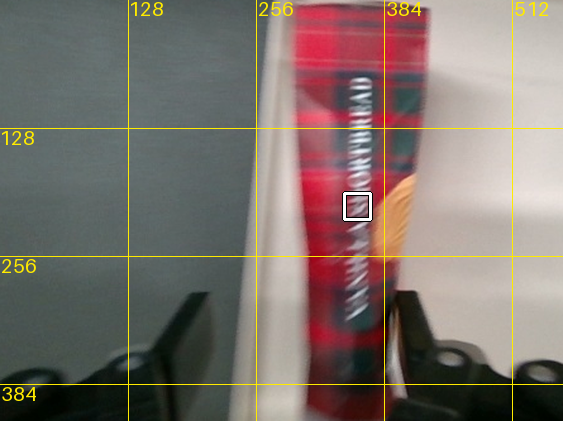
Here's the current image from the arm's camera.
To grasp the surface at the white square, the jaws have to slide right.
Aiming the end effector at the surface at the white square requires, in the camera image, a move up.
